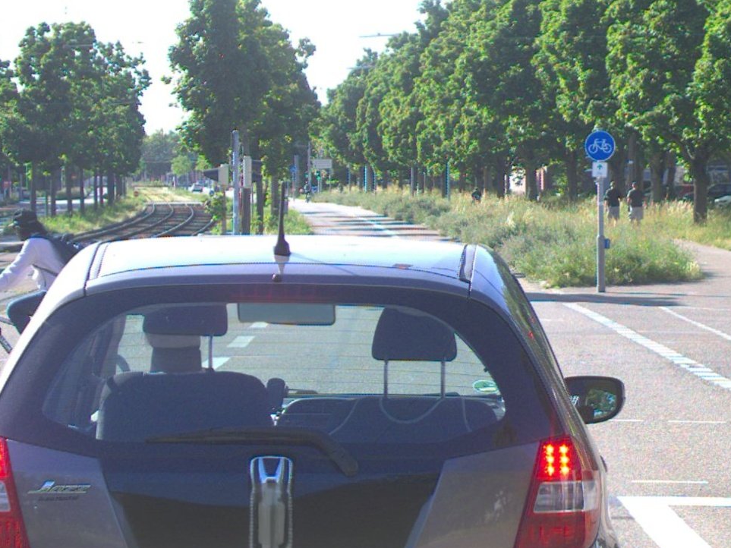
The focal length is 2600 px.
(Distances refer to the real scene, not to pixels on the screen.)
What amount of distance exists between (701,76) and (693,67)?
284 centimetres

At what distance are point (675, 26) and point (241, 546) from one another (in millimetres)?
70496

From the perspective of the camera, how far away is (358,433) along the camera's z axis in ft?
23.1

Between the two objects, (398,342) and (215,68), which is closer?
(398,342)

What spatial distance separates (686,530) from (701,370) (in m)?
15.3

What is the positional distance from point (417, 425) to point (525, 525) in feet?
4.96

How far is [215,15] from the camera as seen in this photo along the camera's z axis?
5678cm

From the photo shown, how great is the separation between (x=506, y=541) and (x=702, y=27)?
70.4 metres

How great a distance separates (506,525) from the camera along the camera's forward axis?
18.8ft

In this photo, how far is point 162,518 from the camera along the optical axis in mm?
5770

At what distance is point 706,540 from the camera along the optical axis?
1339cm

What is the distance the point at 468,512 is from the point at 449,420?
149cm

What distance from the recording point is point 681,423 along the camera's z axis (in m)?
21.2

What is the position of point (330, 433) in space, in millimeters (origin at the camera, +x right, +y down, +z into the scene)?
(-108, 495, 8170)

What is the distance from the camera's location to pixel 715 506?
15035 mm

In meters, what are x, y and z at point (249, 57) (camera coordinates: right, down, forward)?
(-2.52, -4.66, 56.37)

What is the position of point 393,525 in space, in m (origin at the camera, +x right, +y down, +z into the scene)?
(0.06, 0.55, 5.73)

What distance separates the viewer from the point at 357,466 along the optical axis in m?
7.17

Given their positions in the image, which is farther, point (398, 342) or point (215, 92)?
point (215, 92)

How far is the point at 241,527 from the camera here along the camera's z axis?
5.75m
